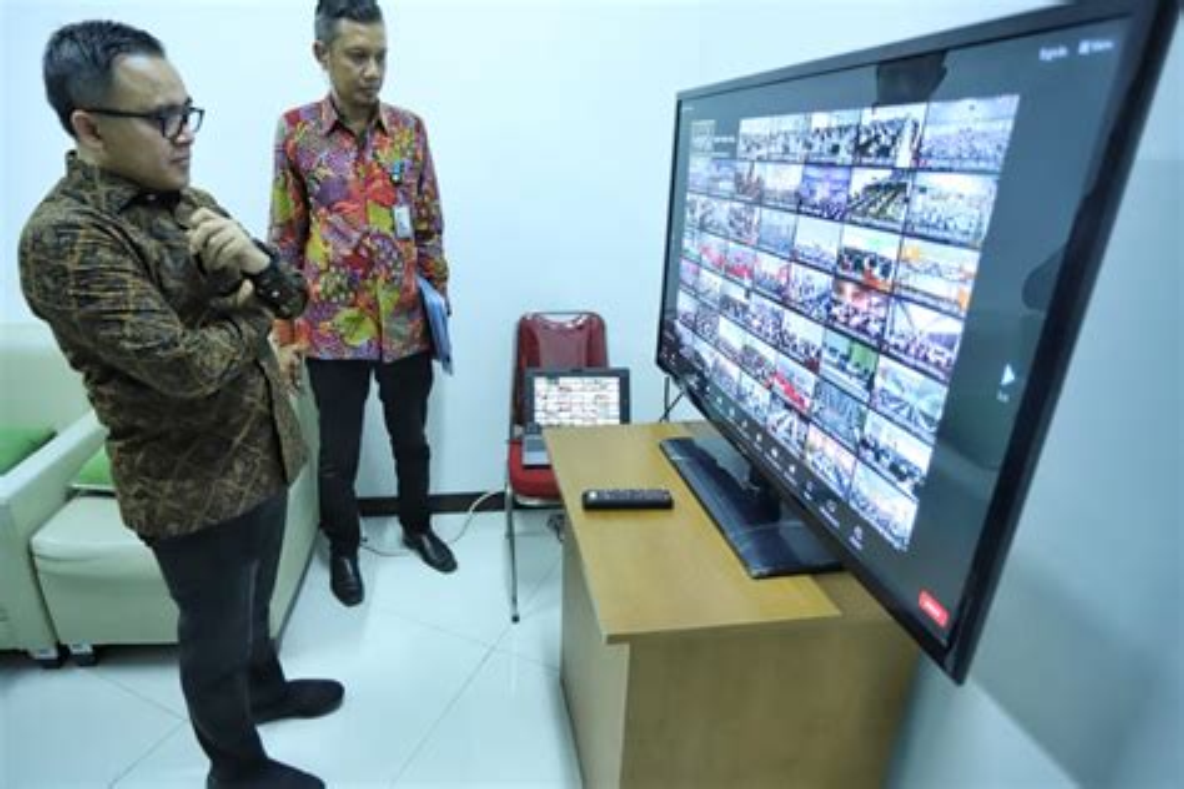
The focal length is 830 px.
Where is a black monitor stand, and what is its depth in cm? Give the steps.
Position in the image: (748, 510)
Edge pixels: (665, 440), (828, 570)
Size in pixels = sqrt((828 - 665)^2 + (570 - 440)^2) = 208 px
True size ≈ 47.4 cm
Depth = focal length * true size / size in pixels = 830 * 47.4 / 208 = 189.1 cm
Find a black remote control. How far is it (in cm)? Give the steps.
Position in the image: (628, 498)
Edge pixels: (585, 498), (673, 500)
Size in pixels = sqrt((673 - 585)^2 + (500 - 498)^2) = 88 px
True size ≈ 20.4 cm
Depth = focal length * true size / size in pixels = 830 * 20.4 / 88 = 192.4 cm
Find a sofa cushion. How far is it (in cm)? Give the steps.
Position in the image: (91, 543)
Edge pixels: (33, 535), (153, 558)
Size in pixels = sqrt((153 - 33)^2 + (558 - 535)^2) = 122 px
True size ≈ 37.8 cm
Depth = focal length * true size / size in pixels = 830 * 37.8 / 122 = 257.2 cm
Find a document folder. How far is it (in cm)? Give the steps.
Position in the image: (438, 323)
Edge pixels: (423, 275), (448, 373)
Size in pixels = sqrt((448 - 423)^2 + (373 - 275)^2) = 101 px
True size ≈ 35.7 cm
Depth = focal length * true size / size in pixels = 830 * 35.7 / 101 = 293.4 cm
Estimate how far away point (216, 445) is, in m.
1.88
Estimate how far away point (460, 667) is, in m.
2.85
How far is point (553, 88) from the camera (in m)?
3.32
